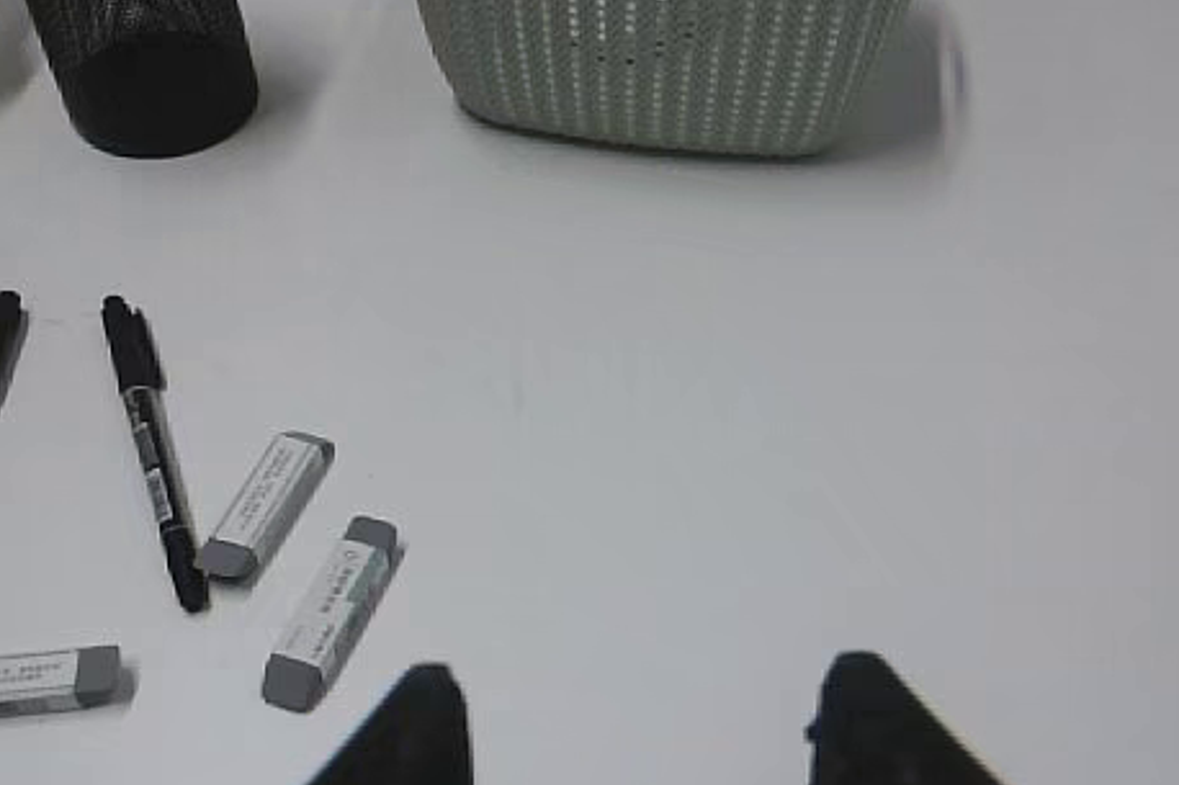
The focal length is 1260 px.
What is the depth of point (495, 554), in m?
0.39
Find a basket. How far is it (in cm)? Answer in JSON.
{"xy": [673, 16], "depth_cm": 45.1}
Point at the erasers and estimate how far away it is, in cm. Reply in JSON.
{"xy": [330, 611], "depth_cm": 36.4}
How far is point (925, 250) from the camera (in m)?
0.48
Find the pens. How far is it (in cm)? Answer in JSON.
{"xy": [155, 459], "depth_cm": 39.8}
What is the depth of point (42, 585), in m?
0.38
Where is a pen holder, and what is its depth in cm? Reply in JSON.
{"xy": [129, 34], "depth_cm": 46.3}
